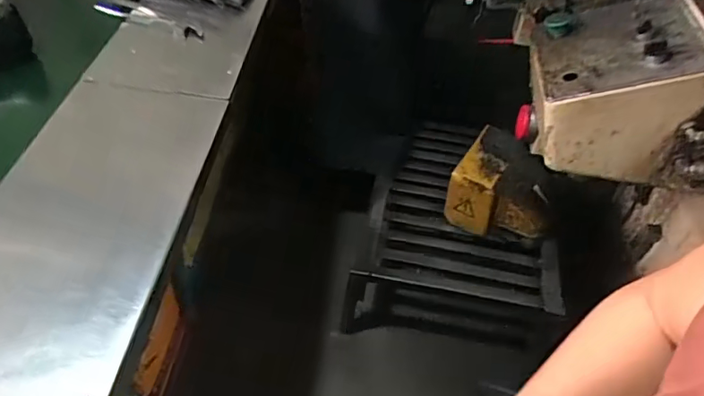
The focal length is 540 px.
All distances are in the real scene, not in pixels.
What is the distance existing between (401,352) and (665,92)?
85.6 centimetres

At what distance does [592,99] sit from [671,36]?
15.3 centimetres

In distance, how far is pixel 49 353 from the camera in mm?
506

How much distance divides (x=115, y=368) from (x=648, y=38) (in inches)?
32.09

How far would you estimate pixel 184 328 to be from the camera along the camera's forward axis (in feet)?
3.961

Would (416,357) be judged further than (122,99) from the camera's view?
Yes

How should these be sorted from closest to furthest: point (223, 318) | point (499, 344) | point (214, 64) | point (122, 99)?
1. point (122, 99)
2. point (214, 64)
3. point (223, 318)
4. point (499, 344)

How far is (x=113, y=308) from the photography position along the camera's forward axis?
0.543 meters

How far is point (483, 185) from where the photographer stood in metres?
1.210

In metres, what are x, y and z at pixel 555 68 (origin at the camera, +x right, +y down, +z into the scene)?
(0.310, -0.197, 0.821)

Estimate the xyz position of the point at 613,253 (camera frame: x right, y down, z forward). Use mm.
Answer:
(636, 136, 1310)

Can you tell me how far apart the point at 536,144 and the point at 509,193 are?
258 mm

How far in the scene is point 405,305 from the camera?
4.529ft

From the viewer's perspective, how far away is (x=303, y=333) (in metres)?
1.276

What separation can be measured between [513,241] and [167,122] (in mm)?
822

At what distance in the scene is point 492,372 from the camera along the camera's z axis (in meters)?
1.351

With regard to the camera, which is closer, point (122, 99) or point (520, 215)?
point (122, 99)

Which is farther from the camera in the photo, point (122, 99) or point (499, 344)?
point (499, 344)

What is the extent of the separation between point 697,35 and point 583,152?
0.220 meters

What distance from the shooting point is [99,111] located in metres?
0.779

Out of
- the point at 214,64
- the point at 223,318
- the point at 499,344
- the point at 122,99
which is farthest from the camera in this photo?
the point at 499,344

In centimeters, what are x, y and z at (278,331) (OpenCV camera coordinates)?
(-17.4, 31.3, 126.9)

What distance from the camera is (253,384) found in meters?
1.283
